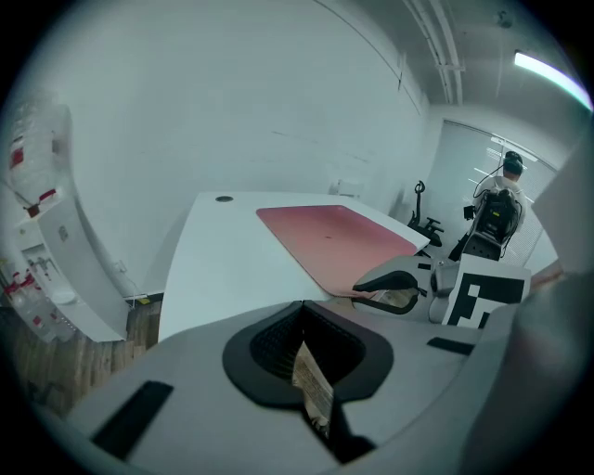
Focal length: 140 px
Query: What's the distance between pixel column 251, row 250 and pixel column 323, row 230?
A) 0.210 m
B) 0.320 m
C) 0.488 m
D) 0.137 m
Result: A
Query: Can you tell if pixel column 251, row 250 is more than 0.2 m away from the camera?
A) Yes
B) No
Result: A
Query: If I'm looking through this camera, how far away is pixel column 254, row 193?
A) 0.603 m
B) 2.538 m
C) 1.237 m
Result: A
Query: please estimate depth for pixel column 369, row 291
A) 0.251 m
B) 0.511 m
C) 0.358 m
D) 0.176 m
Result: D
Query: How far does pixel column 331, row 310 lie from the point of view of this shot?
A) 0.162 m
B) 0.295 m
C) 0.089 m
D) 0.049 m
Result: C
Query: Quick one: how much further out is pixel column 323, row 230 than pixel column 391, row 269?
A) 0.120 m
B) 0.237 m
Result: B
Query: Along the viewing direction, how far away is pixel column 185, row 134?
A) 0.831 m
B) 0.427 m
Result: B
